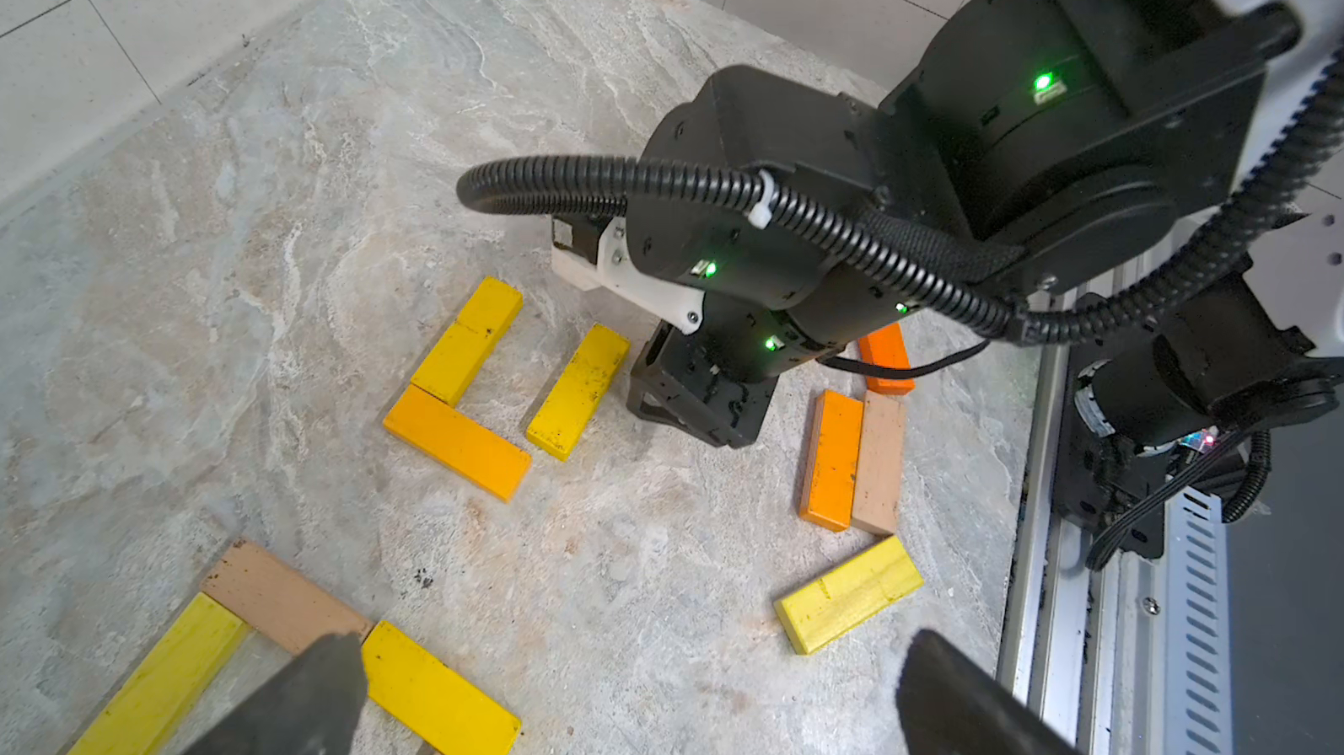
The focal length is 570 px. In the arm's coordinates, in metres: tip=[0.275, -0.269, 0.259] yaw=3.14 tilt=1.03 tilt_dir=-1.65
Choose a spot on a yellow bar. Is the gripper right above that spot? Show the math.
Yellow bar: at (441, 702)
Where the gripper would land: (575, 685)
Offset right in the picture ≈ -0.067 m
Offset up in the picture ≈ -0.007 m
Picture right, in the arm's axes = (cos(yaw), sin(yaw)) = (cos(3.14), sin(3.14)) = (-1.000, 0.002)
Picture up, in the arm's axes = (-sin(yaw), cos(yaw)) = (-0.002, -1.000)
Move = offset right · picture right + offset up · picture up = -0.067 · (-1.000, 0.002) + (-0.007) · (-0.002, -1.000) = (0.067, 0.007) m
Goal = tip + move = (0.275, -0.269) + (0.067, 0.007) = (0.342, -0.262) m
Distance to move = √(0.067² + 0.007²) = 0.067 m
Lined up (within 0.02 m)? 0.067 ≥ 0.02, so no
